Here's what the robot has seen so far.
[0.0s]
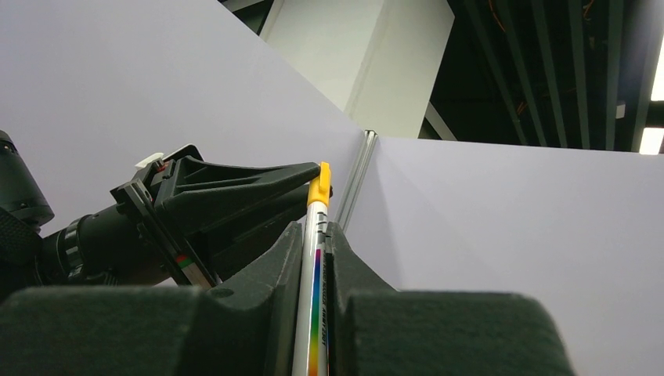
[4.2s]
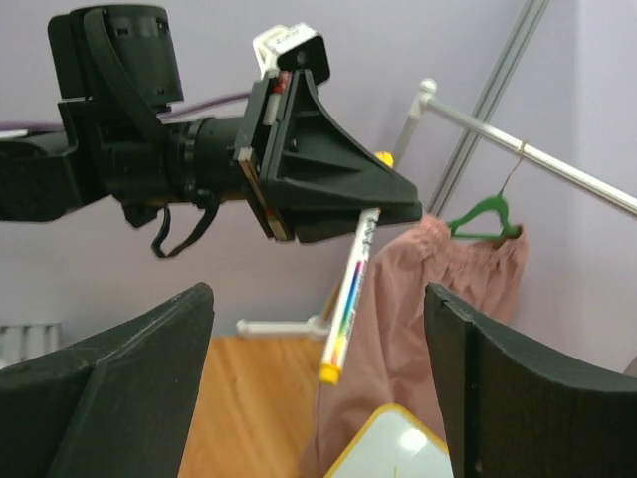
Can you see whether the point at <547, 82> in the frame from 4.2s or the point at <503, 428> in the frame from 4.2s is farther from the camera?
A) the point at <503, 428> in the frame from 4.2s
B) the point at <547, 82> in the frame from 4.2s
B) the point at <547, 82> in the frame from 4.2s
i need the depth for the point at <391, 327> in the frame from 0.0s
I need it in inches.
1.3 inches
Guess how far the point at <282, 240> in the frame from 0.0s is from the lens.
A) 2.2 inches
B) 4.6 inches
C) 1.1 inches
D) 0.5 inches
B) 4.6 inches
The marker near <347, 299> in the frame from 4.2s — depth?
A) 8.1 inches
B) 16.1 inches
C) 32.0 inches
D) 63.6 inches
A) 8.1 inches
